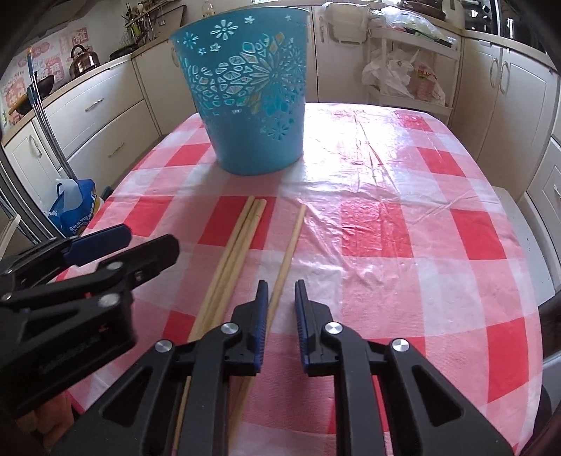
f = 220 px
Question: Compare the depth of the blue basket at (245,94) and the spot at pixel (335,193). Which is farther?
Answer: the spot at pixel (335,193)

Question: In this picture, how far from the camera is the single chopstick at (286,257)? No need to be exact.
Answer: 15 centimeters

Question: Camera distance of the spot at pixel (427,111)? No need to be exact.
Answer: 65 centimeters

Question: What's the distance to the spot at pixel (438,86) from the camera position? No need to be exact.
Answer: 58 centimeters

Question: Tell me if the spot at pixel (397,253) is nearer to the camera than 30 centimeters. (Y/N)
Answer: Y

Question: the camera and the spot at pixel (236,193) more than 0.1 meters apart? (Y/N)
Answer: Y

